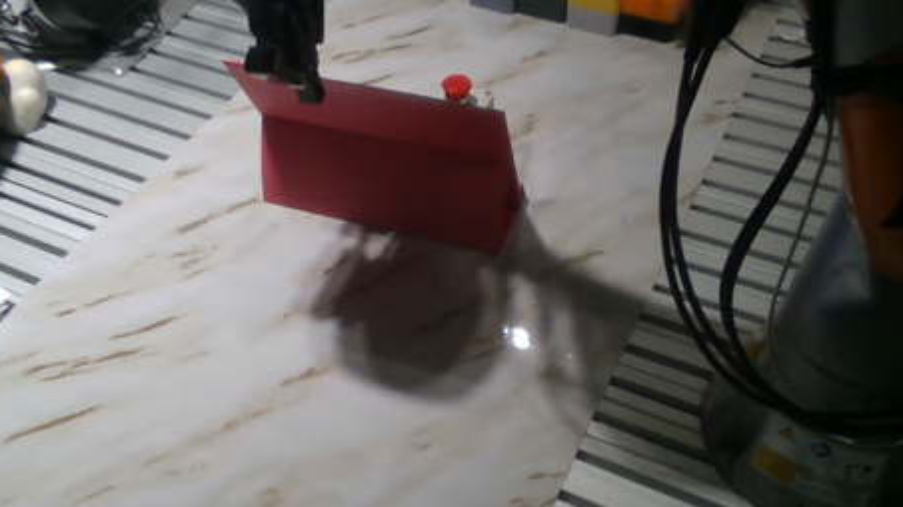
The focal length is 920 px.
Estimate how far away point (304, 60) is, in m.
0.802
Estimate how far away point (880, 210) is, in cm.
52.0
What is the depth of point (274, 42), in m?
0.764
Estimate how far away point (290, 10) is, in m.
0.759
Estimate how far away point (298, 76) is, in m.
0.794
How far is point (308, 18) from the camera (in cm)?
78.9
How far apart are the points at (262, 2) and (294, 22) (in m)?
0.040
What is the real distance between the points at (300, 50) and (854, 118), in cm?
45.2
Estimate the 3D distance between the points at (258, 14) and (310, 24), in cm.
6.6
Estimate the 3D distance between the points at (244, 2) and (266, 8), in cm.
1.8
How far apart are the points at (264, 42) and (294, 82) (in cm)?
5.1
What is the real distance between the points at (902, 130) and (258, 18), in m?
0.480
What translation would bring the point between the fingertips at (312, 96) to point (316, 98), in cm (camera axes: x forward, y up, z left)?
-1.5, -0.5, -0.5
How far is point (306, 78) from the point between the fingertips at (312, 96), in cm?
3.4
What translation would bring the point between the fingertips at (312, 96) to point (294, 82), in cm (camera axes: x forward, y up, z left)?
-6.3, 0.0, 0.8
